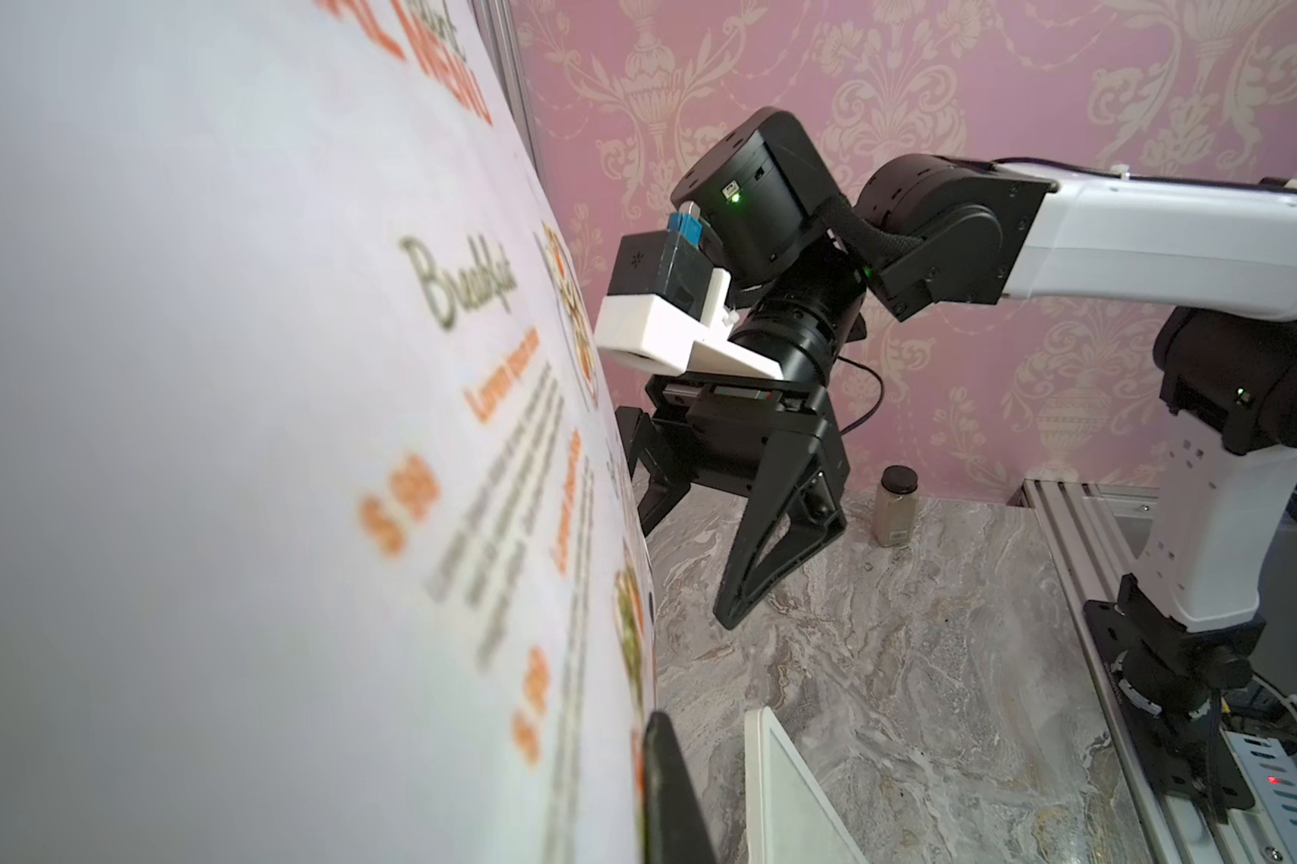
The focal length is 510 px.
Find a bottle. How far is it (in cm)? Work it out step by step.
Location: (894, 510)
Endpoints: (890, 546), (901, 465)
Size in pixels = sqrt((901 - 890)^2 + (546 - 465)^2) = 82 px
True size ≈ 11.2 cm
Depth = focal length * true size / size in pixels = 510 * 11.2 / 82 = 69.7 cm
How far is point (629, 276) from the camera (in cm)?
19.8
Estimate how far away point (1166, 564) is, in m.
0.427
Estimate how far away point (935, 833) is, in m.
0.469
